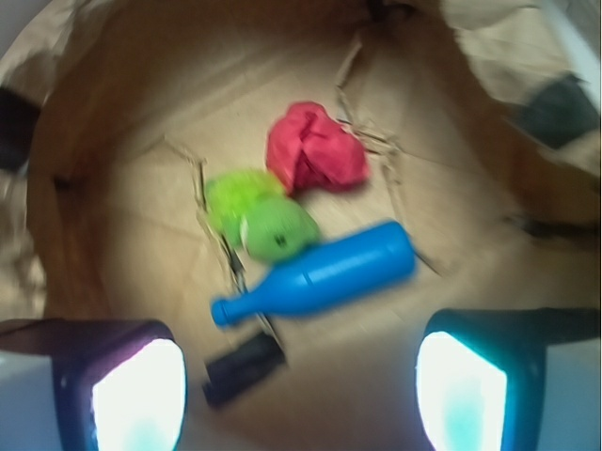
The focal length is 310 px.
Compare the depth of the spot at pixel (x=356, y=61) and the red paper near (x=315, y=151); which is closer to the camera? The red paper near (x=315, y=151)
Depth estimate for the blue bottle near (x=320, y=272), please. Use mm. ~154 millimetres
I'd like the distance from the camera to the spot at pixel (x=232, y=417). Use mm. ~171 millimetres
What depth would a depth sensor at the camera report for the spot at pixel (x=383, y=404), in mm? ~162 millimetres
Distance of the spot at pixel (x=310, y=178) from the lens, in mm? ~165 millimetres
